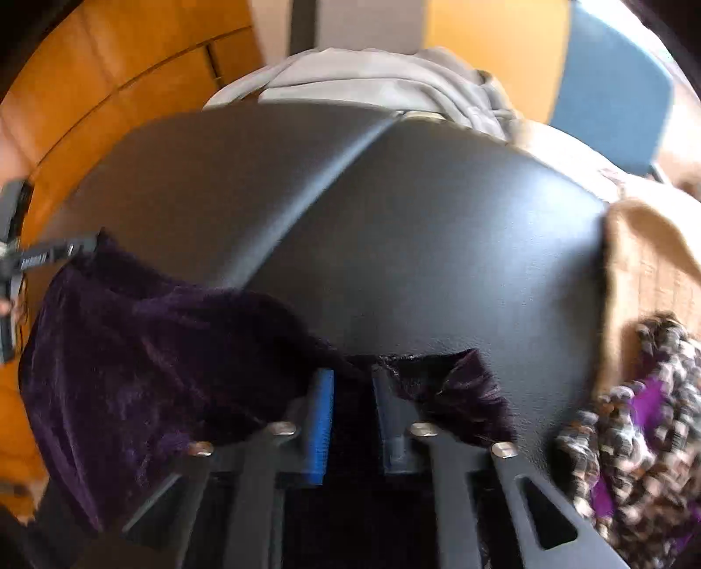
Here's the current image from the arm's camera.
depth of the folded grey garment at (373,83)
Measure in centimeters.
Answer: Close to 42.9 cm.
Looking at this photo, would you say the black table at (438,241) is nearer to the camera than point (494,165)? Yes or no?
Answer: Yes.
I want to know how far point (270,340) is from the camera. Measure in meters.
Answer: It's 0.144 m away.
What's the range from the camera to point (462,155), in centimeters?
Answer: About 22.4 cm from the camera.
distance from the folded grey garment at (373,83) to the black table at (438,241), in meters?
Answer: approx 0.500 m
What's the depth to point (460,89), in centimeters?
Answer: Approximately 41.5 cm.
